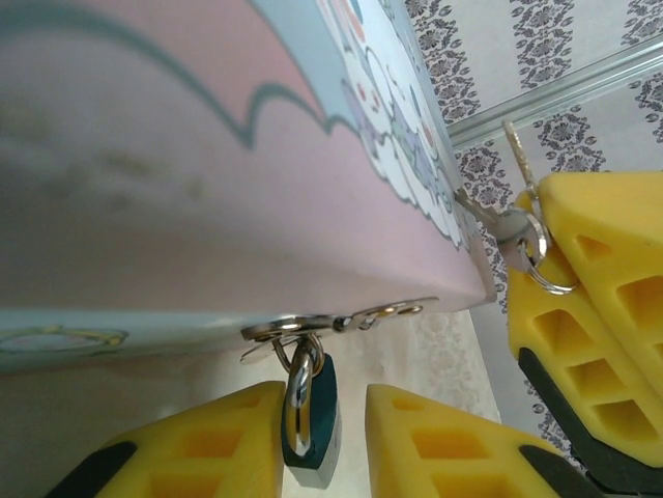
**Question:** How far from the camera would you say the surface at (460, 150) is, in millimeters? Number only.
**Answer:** 701

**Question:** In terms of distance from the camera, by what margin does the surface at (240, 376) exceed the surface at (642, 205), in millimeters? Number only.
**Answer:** 46

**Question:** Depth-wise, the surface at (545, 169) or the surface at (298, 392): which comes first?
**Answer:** surface at (298, 392)

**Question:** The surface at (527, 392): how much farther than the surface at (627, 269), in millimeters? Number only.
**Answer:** 499

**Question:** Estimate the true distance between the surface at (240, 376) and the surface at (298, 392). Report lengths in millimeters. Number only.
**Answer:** 52

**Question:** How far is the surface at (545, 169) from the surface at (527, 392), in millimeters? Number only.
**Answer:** 339

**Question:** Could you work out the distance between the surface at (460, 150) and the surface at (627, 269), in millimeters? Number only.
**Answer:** 673

